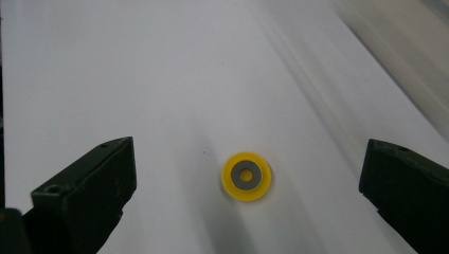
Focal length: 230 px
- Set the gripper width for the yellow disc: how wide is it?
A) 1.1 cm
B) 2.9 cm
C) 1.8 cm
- B
